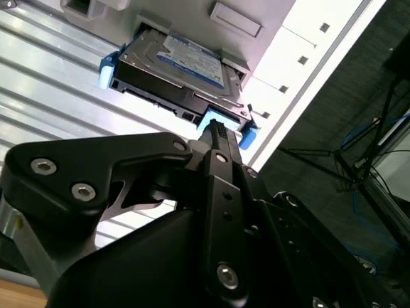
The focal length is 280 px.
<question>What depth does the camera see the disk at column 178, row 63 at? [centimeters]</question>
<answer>22.4 centimeters.</answer>
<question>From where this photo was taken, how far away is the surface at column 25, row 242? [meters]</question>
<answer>0.072 meters.</answer>
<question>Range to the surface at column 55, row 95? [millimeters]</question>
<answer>353 millimeters.</answer>
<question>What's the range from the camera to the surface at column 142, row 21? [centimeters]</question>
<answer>26.8 centimeters.</answer>
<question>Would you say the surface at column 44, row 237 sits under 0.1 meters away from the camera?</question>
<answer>Yes.</answer>
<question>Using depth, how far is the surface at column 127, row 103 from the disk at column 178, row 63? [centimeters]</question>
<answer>15.9 centimeters.</answer>
